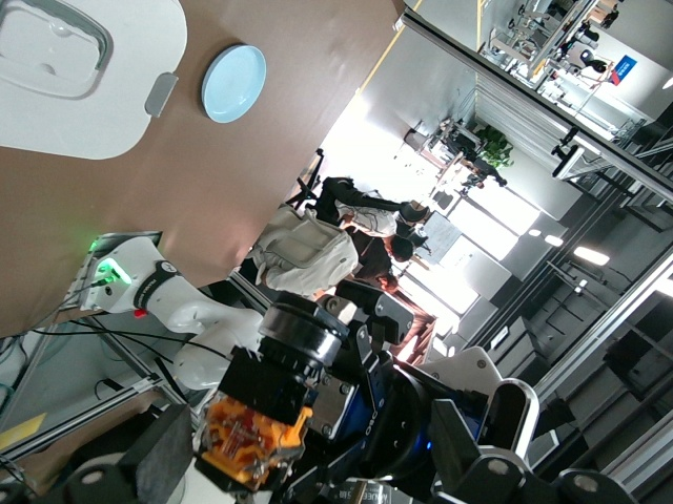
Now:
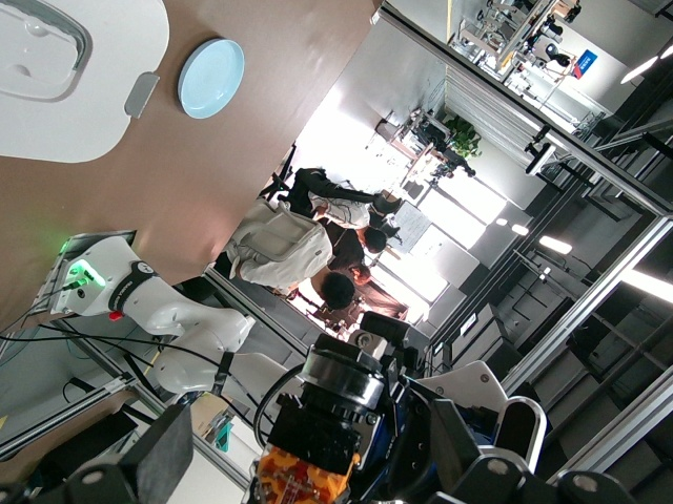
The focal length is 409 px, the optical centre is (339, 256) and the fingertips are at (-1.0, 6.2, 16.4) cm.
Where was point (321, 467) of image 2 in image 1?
[266, 415]
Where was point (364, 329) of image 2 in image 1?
[337, 295]
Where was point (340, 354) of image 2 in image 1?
[296, 307]
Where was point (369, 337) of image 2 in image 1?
[337, 301]
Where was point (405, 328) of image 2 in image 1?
[378, 295]
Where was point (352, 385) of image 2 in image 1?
[308, 339]
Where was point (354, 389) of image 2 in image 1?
[309, 343]
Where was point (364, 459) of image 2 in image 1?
[335, 428]
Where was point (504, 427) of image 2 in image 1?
[493, 409]
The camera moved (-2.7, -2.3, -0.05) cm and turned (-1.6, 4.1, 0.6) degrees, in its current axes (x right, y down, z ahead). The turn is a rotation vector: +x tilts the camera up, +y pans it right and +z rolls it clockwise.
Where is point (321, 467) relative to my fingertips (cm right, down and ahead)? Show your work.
Match in image 1: (266, 415)
Lens distortion: small
With the camera's turn undone = (266, 415) rotated by (1.6, -4.1, -0.6) degrees = (238, 405)
Shift in x = 238 − 321 = -83 px
Pixels from centre = 238 − 339 = -101 px
Depth = (focal length × move right − pixels from centre × move ahead) / shift = (409 × (-2.7) − (-101) × (-0.05)) / (-83) = (-1104.3 − 5.05) / (-83) = -1109.35 / (-83) = 13.4 cm
Right of the camera = (x − centre x) × depth / focal length = (321 − 339) × 13.4 / 409 = -0.6 cm
Down from the camera = (y − centre y) × depth / focal length = (467 − 256) × 13.4 / 409 = 6.9 cm
From the fingertips = (right, down, depth) − fingertips = (-0.6, 6.9, 13.4) − (-1.0, 6.2, 16.4) = (0.4, 0.7, -3.0) cm
Between the fingers? maybe
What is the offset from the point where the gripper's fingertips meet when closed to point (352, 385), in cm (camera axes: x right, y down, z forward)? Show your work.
Match in image 1: (308, 339)
Lens distortion: small
With the camera's turn undone = (308, 339) rotated by (1.6, -4.1, -0.6) degrees = (279, 328)
Shift in x = 279 − 352 = -73 px
Pixels from centre = 279 − 339 = -60 px
Depth = (focal length × move right − pixels from centre × move ahead) / shift = (409 × (-2.7) − (-60) × (-0.05)) / (-73) = (-1104.3 − 3) / (-73) = -1107.3 / (-73) = 15.2 cm
Right of the camera = (x − centre x) × depth / focal length = (352 − 339) × 15.2 / 409 = 0.5 cm
Down from the camera = (y − centre y) × depth / focal length = (385 − 256) × 15.2 / 409 = 4.8 cm
From the fingertips = (right, down, depth) − fingertips = (0.5, 4.8, 15.2) − (-1.0, 6.2, 16.4) = (1.5, -1.4, -1.2) cm
Between the fingers? maybe
